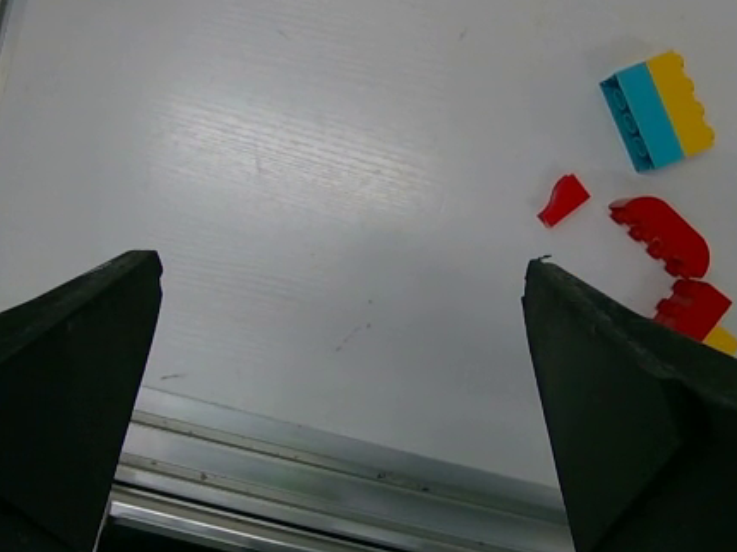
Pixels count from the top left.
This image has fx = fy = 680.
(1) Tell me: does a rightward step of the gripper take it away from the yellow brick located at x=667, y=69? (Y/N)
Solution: N.
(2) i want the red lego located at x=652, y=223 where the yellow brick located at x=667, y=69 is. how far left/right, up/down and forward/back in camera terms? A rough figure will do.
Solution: Right by 10 mm, up by 93 mm and forward by 1 mm.
